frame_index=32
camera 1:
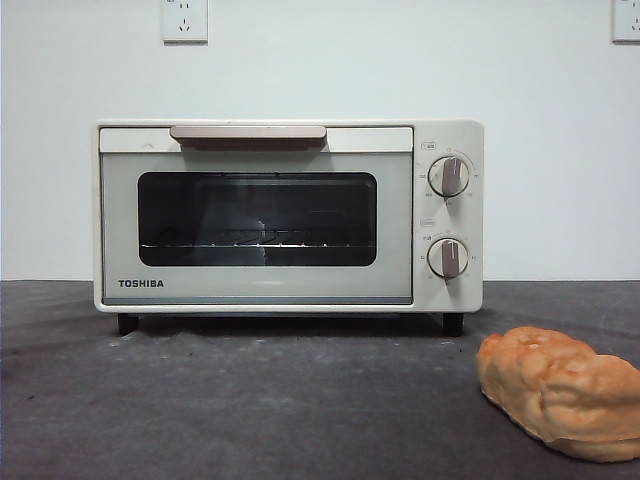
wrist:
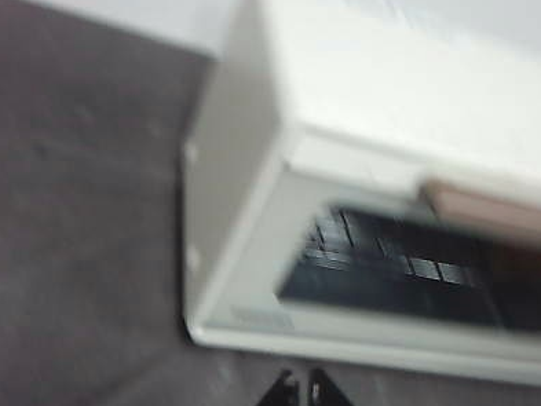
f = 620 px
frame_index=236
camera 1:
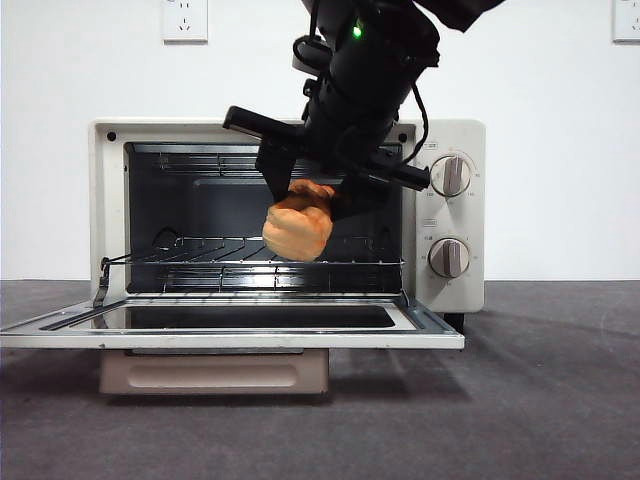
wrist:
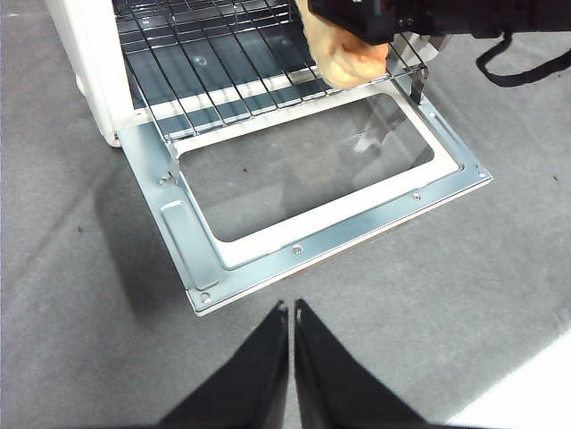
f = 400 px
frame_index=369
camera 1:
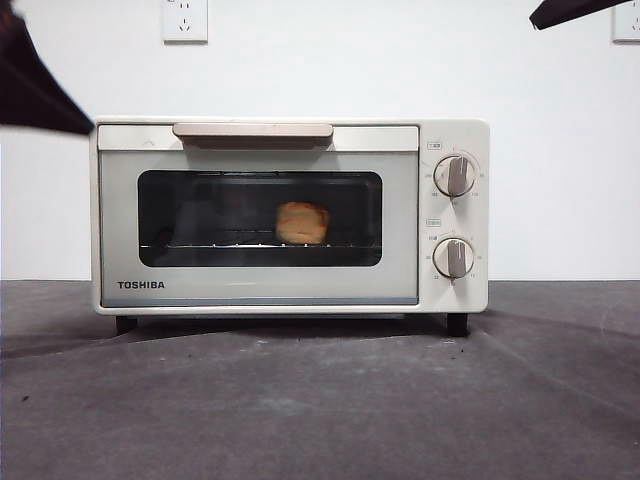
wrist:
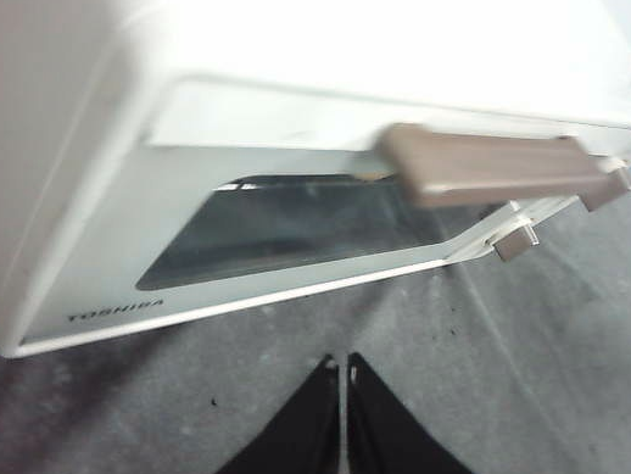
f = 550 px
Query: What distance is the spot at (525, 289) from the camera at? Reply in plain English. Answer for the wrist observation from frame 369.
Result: The spot at (525, 289) has a depth from the camera of 20.9 inches.
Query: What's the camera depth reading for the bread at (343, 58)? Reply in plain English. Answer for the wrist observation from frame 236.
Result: From the lens, the bread at (343, 58) is about 10.9 inches away.
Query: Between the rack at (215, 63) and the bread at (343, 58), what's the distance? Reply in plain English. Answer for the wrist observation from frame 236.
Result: Measured in 3D, the distance from the rack at (215, 63) to the bread at (343, 58) is 6.7 inches.
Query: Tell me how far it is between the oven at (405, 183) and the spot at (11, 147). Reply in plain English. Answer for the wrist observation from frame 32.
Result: The distance separating the oven at (405, 183) and the spot at (11, 147) is roughly 13.1 inches.
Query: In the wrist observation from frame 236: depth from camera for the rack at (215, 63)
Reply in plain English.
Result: The image puts the rack at (215, 63) at a depth of 15.7 inches.
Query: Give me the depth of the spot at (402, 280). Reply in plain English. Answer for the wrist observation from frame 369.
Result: The image puts the spot at (402, 280) at a depth of 17.1 inches.
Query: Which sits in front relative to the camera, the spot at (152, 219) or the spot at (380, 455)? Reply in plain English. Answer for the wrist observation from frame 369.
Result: Of the spot at (152, 219) and the spot at (380, 455), nearest the camera position is the spot at (380, 455).
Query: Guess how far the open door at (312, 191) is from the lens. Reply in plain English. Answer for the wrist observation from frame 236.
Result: Measured from the camera, the open door at (312, 191) is 14.9 inches away.
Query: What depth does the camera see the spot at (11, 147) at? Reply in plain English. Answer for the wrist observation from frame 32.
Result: Seen from the camera, the spot at (11, 147) lies at a depth of 19.9 inches.
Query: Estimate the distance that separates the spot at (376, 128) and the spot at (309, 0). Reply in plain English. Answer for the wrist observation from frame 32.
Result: Measured in 3D, the distance from the spot at (376, 128) to the spot at (309, 0) is 5.7 inches.
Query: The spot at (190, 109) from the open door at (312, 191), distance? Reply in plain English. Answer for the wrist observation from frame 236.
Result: The spot at (190, 109) and the open door at (312, 191) are 5.1 inches apart.
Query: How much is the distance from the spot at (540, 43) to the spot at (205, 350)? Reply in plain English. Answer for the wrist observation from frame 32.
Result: The vector from the spot at (540, 43) to the spot at (205, 350) has a length of 23.1 inches.
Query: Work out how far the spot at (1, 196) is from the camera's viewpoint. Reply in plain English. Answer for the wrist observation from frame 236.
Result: Measured from the camera, the spot at (1, 196) is 12.5 inches away.
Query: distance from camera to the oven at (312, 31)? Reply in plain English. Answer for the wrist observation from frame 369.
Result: From the lens, the oven at (312, 31) is about 5.6 inches away.
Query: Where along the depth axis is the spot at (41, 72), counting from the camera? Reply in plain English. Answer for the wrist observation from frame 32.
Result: The range from the camera to the spot at (41, 72) is 23.6 inches.
